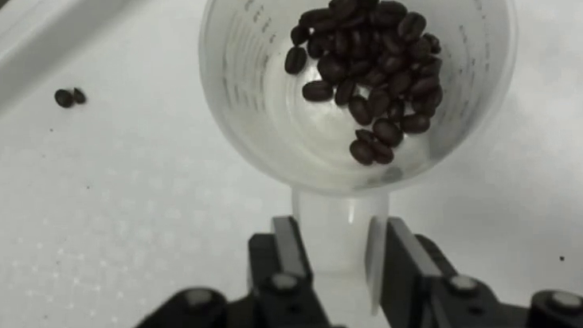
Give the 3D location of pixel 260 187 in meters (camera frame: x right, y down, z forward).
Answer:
(-0.014, 0.010, 0.252)

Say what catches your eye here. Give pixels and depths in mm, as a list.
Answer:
- rimmed white tray (147,170): 263 mm

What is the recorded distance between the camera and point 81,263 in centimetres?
26.6

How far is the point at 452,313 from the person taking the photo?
4.72 inches

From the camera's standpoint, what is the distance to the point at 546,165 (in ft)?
0.756

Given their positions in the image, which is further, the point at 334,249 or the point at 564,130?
the point at 564,130

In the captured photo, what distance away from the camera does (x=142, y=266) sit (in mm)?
260

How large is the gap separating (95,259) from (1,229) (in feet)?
0.178

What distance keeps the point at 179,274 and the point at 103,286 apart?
0.128ft

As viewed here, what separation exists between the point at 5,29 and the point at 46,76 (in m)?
0.039

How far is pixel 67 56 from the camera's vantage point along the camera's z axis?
0.272m

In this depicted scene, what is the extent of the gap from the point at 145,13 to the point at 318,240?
157mm

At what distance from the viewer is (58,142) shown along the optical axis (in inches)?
10.74

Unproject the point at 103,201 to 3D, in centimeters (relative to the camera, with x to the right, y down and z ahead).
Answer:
(-8.8, 1.8, 26.6)

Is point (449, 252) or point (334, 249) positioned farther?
point (449, 252)

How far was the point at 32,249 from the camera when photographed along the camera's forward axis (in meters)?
0.272

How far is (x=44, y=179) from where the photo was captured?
0.895 feet
